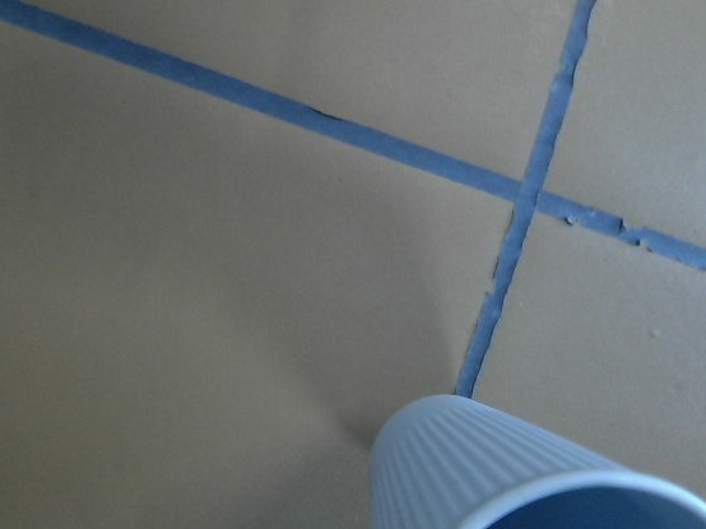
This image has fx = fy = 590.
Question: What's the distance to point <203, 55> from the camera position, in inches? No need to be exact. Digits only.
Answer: 10

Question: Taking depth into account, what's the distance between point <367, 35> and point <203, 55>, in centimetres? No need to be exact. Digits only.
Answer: 7

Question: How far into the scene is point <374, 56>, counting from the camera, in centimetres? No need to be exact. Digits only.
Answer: 25

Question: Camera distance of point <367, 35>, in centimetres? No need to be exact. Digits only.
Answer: 25

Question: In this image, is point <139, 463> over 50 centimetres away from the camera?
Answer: no

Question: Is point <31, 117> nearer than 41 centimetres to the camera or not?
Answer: yes

